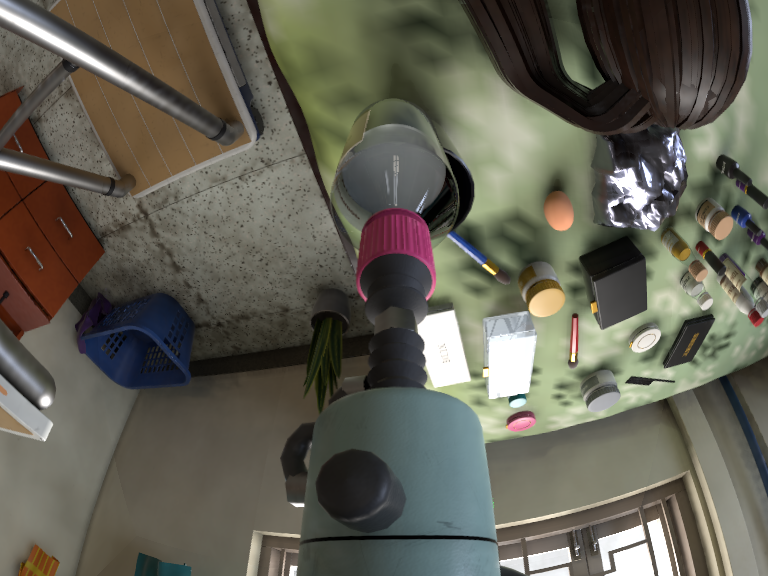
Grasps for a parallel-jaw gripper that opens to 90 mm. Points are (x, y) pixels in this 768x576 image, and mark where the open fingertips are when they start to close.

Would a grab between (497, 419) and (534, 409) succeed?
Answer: No

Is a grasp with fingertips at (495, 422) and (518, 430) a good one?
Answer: No

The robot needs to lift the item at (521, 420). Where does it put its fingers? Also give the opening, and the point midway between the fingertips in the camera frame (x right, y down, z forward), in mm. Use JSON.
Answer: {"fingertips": [[502, 423], [538, 414]], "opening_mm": 90, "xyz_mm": [329, 316, 805]}

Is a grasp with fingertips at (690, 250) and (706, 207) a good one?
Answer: No

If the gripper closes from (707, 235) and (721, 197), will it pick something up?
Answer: Yes

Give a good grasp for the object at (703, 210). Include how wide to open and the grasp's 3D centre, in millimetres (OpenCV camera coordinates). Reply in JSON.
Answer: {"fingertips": [[701, 233], [724, 200]], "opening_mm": 69, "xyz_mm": [517, -111, 406]}

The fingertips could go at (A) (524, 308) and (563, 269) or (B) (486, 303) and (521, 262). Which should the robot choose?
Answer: A

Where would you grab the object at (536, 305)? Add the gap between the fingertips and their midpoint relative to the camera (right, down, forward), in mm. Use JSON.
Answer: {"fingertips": [[516, 299], [564, 276]], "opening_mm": 79, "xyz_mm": [228, 0, 501]}

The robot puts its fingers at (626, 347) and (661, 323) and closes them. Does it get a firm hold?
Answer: Yes

